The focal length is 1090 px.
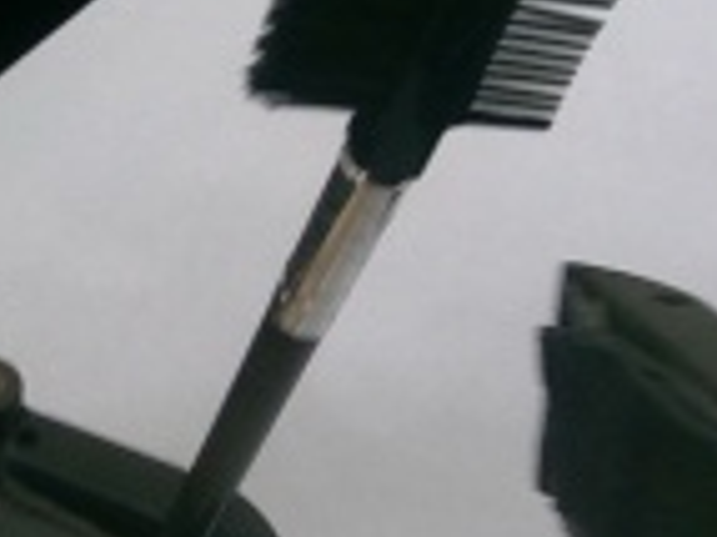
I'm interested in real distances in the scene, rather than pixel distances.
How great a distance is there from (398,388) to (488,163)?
0.083 meters

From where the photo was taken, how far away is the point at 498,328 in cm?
27.3

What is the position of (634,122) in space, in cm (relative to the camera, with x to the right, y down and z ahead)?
(7.2, -3.9, 31.1)

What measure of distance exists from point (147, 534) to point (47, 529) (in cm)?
1.4

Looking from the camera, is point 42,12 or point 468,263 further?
point 42,12

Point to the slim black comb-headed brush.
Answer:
(403,127)

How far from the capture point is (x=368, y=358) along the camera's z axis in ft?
0.922

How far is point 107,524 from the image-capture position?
0.479 feet

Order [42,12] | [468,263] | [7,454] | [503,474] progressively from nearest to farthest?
[7,454] → [503,474] → [468,263] → [42,12]

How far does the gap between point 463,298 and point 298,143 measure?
10.7 cm

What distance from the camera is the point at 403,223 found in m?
0.315

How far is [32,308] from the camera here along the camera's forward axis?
35.4cm

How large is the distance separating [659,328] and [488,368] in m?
0.170

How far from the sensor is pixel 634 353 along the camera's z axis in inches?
3.70

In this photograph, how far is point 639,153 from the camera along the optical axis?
0.301 meters

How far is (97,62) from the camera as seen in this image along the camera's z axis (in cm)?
47.9

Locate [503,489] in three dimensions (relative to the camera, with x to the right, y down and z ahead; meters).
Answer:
(0.029, 0.047, 0.238)

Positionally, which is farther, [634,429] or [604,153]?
[604,153]
